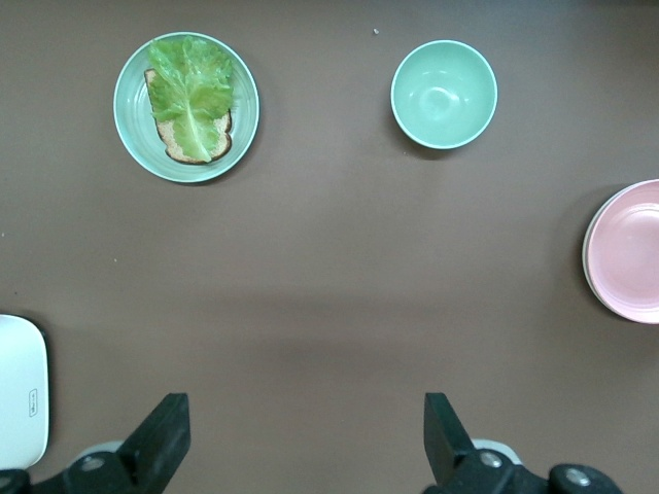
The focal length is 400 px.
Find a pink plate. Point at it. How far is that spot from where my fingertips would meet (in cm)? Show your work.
Where the fingertips would meet: at (307, 402), depth ≈ 16.4 cm
Pink plate: at (630, 253), depth ≈ 55.3 cm
Forward = object depth - fingertip depth = 55.3 - 16.4 = 38.9 cm
Right of the fingertips ≈ 42.7 cm
Down from the fingertips ≈ -5.9 cm
Total distance = √(forward² + right² + down²) = √(38.9² + 42.7² + (-5.9)²) = 58.1 cm
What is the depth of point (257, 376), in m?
0.59
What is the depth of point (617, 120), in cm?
54.8
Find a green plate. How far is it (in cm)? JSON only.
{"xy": [126, 113], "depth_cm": 54.9}
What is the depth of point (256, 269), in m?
0.58
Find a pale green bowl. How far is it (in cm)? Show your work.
Location: (444, 94)
Opposite edges: (390, 95), (497, 95)
Size in the image = 497 - 390 = 107 px
True size ≈ 13.7 cm
Distance from the camera = focal length × true size / size in the image = 400 × 13.7 / 107 = 51.2 cm
